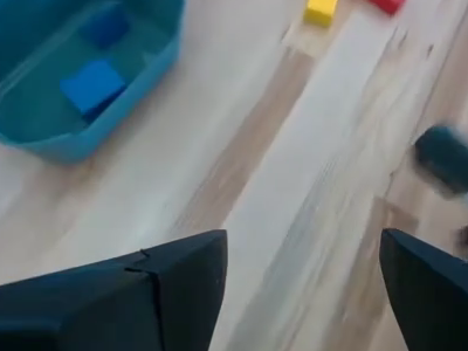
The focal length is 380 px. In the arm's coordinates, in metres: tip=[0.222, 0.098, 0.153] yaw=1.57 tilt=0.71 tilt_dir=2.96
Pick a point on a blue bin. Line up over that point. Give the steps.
Blue bin: at (6, 36)
Going straight down, the gripper lands at: (249, 289)
Error right in the picture ≈ -0.176 m
Error up in the picture ≈ 0.164 m
Picture right, in the arm's axes = (cos(yaw), sin(yaw)) = (cos(1.57), sin(1.57)) = (0.001, 1.000)
Picture up, in the arm's axes = (-sin(yaw), cos(yaw)) = (-1.000, 0.001)
Move = error right × picture right + error up × picture up = -0.176 × (0.001, 1.000) + 0.164 × (-1.000, 0.001) = (-0.164, -0.176) m
Goal = tip + move = (0.222, 0.098) + (-0.164, -0.176) = (0.058, -0.078) m
Length of the move = √((-0.164)² + (-0.176)²) = 0.241 m
Lined up already (within 0.02 m)? 0.241 ≥ 0.02, so no
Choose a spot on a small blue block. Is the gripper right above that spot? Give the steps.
Small blue block: at (95, 84)
Going straight down, the gripper lands at: (249, 289)
Error right in the picture ≈ -0.114 m
Error up in the picture ≈ 0.134 m
Picture right, in the arm's axes = (cos(yaw), sin(yaw)) = (cos(1.57), sin(1.57)) = (0.001, 1.000)
Picture up, in the arm's axes = (-sin(yaw), cos(yaw)) = (-1.000, 0.001)
Move = error right × picture right + error up × picture up = -0.114 × (0.001, 1.000) + 0.134 × (-1.000, 0.001) = (-0.134, -0.114) m
Goal = tip + move = (0.222, 0.098) + (-0.134, -0.114) = (0.088, -0.016) m
Length of the move = √((-0.134)² + (-0.114)²) = 0.176 m
Lined up (within 0.02 m)? 0.176 ≥ 0.02, so no
